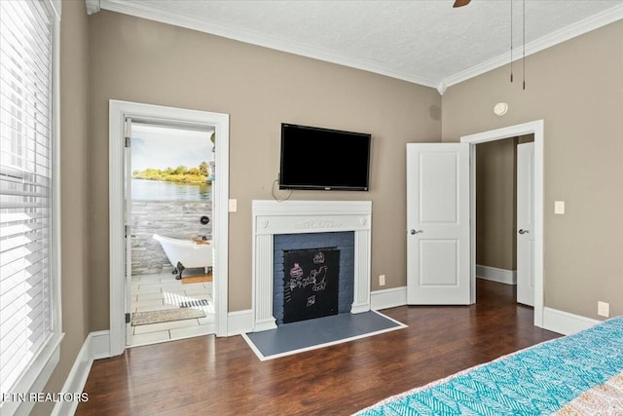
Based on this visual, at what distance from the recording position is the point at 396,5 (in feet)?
9.01

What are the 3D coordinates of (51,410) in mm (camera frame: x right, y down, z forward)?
(-1304, 1014, 1658)

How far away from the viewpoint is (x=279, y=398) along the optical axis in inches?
84.4

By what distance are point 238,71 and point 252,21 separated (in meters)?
0.45

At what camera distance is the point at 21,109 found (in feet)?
4.41

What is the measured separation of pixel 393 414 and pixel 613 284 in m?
3.09

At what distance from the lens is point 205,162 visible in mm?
6086

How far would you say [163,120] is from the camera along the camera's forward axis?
2.93 metres

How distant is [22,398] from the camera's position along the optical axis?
48.7 inches

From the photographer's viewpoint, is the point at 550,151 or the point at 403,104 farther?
the point at 403,104

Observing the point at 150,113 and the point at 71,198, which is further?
the point at 150,113

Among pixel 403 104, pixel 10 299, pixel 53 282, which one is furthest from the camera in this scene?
pixel 403 104

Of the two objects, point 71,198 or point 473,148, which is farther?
point 473,148

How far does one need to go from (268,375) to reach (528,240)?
366cm

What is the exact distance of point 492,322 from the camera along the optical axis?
11.5ft

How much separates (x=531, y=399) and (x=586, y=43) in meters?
3.48

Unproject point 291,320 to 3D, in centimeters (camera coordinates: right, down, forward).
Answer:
(-21, 116, 344)

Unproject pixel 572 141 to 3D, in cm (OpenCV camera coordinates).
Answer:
(249, -63, 315)

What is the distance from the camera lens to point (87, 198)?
260 cm

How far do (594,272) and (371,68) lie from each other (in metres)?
3.05

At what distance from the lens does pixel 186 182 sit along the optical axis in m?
6.00

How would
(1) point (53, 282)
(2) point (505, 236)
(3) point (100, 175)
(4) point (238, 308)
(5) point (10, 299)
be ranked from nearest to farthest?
(5) point (10, 299)
(1) point (53, 282)
(3) point (100, 175)
(4) point (238, 308)
(2) point (505, 236)

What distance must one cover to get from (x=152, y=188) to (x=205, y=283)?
1921 millimetres
